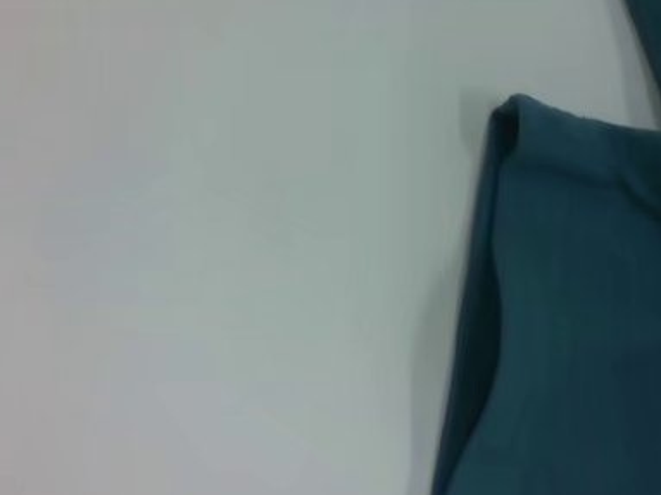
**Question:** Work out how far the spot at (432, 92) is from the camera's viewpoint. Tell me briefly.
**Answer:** Measured from the camera, the spot at (432, 92) is 0.289 m away.

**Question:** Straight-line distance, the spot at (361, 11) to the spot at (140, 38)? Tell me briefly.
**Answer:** The spot at (140, 38) lies at a distance from the spot at (361, 11) of about 0.066 m.

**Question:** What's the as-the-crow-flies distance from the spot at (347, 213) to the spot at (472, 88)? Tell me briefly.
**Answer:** Measured point to point, the spot at (347, 213) and the spot at (472, 88) are 0.062 m apart.

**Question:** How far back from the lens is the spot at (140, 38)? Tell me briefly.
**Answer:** Along the camera's viewing axis, the spot at (140, 38) is 0.263 m out.

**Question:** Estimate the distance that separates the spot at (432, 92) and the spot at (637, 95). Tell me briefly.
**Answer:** Between the spot at (432, 92) and the spot at (637, 95), the distance is 0.070 m.

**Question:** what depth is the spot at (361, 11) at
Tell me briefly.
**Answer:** The estimated depth of the spot at (361, 11) from the camera is 0.294 m.

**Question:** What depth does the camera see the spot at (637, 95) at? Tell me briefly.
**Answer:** The z-distance from the camera to the spot at (637, 95) is 0.317 m.

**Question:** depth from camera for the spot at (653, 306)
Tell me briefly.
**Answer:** Seen from the camera, the spot at (653, 306) lies at a depth of 0.276 m.

